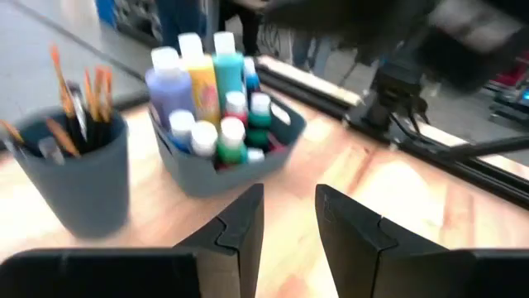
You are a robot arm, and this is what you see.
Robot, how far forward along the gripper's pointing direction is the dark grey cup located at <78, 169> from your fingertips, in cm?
The dark grey cup located at <78, 169> is 10.0 centimetres ahead.
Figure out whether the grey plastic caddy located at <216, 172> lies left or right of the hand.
Confirmed: left.
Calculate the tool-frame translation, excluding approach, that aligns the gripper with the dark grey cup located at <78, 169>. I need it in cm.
The in-plane displacement from the gripper axis to the dark grey cup located at <78, 169> amounts to 16.3 centimetres left and 3.2 centimetres down.
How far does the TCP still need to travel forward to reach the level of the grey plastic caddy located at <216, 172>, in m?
0.200 metres forward.
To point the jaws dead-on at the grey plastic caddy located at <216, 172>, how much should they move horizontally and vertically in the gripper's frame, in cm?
To line the gripper up with the grey plastic caddy located at <216, 172> in its own frame, it should move 7.1 centimetres left and 8.0 centimetres down.
